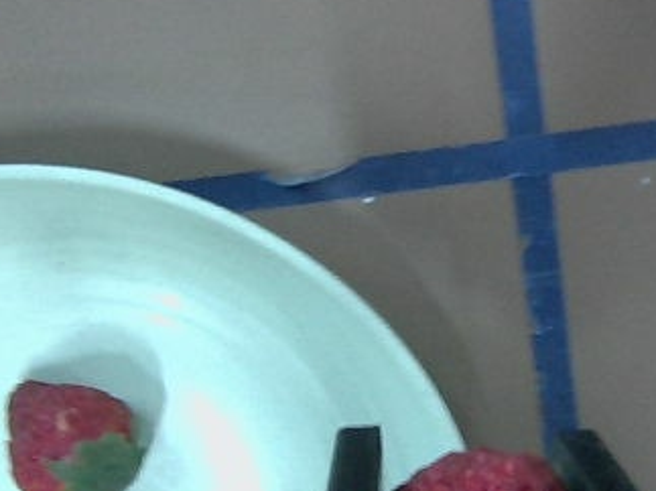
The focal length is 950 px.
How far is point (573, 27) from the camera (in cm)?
22.1
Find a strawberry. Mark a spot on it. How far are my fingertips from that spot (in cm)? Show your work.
Where the fingertips would meet: at (474, 489), depth ≈ 15.9 cm
Strawberry: at (76, 455), depth ≈ 21.6 cm
Ahead = object depth − fingertip depth = 21.6 − 15.9 = 5.7 cm
Right of the fingertips ≈ -8.6 cm
Down from the fingertips ≈ 0.6 cm
Straight-line distance = √(ahead² + right² + down²) = √(5.7² + (-8.6)² + 0.6²) = 10.3 cm
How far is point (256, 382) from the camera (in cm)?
23.7
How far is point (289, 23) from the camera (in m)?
0.221
